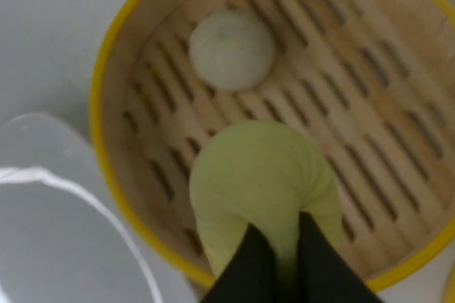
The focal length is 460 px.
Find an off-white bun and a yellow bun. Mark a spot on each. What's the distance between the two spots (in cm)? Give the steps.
Off-white bun: pixel (230, 40), depth ≈ 27.1 cm
Yellow bun: pixel (262, 179), depth ≈ 10.3 cm
Difference in the image plane ≈ 6.6 cm
Depth difference = 27.1 - 10.3 = 16.8 cm
Distance = sqrt(difference in the image plane^2 + depth difference^2) = sqrt(6.6^2 + 16.8^2) = 18.0 cm
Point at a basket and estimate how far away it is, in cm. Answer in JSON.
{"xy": [377, 85], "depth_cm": 28.7}
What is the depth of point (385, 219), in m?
0.27
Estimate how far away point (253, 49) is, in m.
0.27
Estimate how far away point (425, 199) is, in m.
0.26
